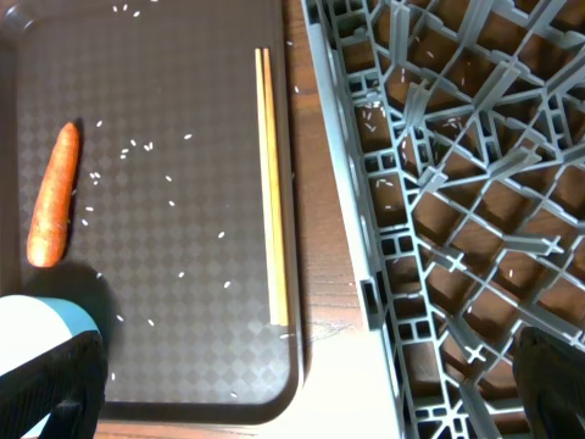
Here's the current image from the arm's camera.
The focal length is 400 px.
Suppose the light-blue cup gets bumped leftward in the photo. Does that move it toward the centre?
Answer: no
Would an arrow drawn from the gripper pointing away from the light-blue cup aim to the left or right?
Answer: right
